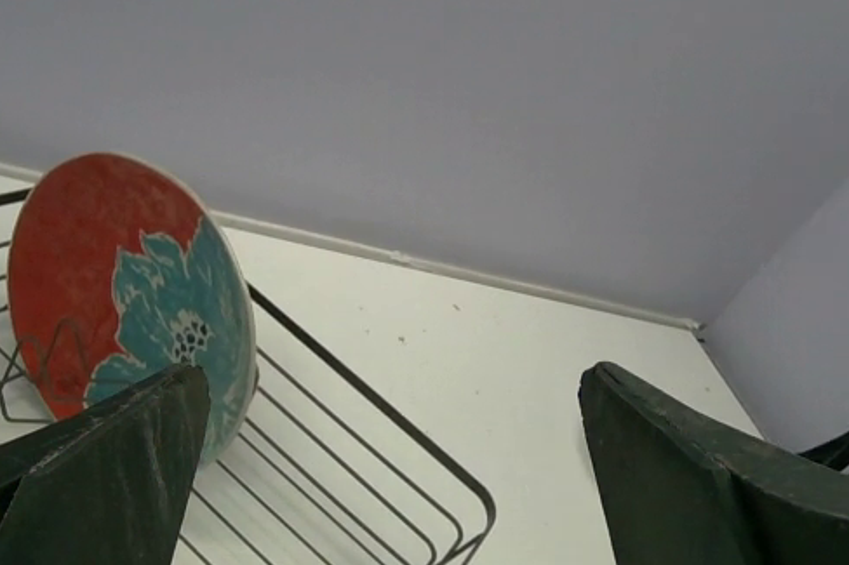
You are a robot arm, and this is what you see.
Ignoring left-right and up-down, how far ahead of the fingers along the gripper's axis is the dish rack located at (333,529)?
10.8 centimetres.
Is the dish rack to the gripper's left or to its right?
Left.
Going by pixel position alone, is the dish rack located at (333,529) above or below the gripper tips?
Below.
